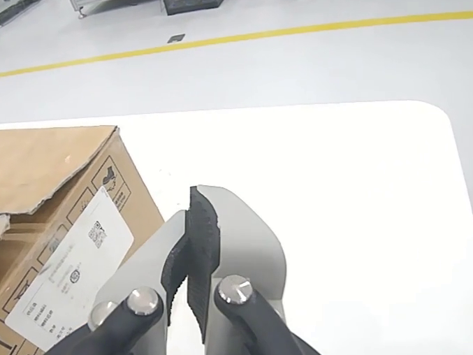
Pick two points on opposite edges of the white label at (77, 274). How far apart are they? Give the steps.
True span ≈ 12.3 cm
Opposite edges: (30, 341), (121, 214)
Apparent span = √((121 − 30)² + (341 − 214)²) = 156 px
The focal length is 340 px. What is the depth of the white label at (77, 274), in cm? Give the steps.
Depth = focal length × true span ÷ apparent span = 340 × 12.3 ÷ 156 = 26.8 cm
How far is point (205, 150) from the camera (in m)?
0.500
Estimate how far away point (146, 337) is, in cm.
8.2
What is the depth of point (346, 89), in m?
1.487
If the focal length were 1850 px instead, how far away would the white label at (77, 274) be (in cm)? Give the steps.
Depth = focal length × true span ÷ apparent span = 1850 × 12.3 ÷ 156 = 145.9 cm
